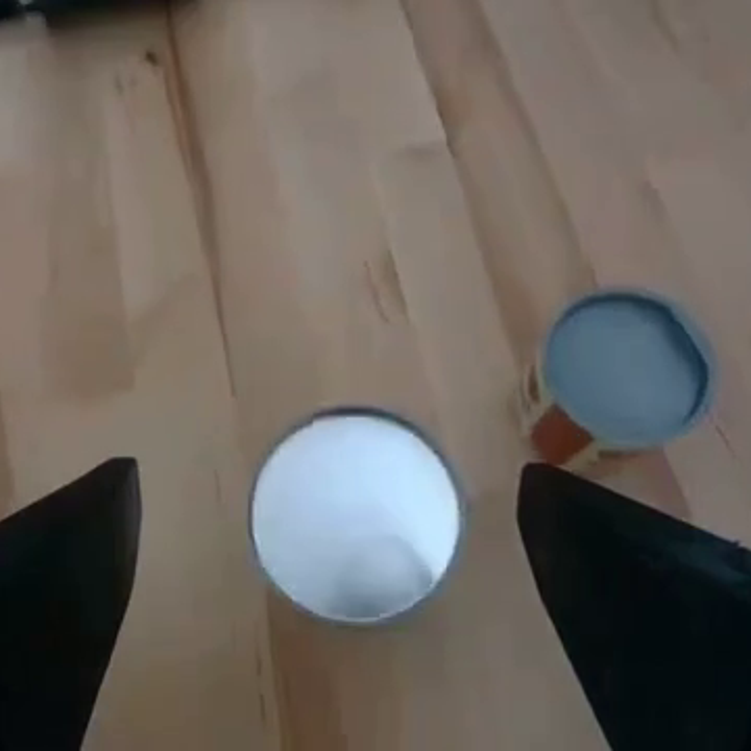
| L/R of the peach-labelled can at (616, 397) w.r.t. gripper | right |
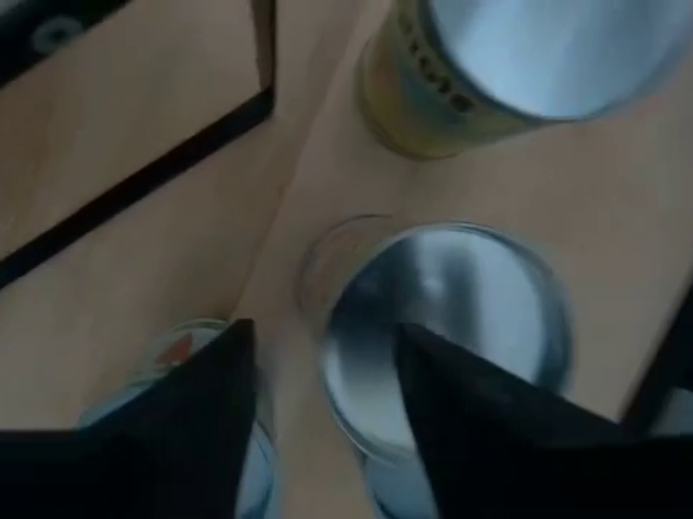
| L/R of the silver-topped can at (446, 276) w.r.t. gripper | right |
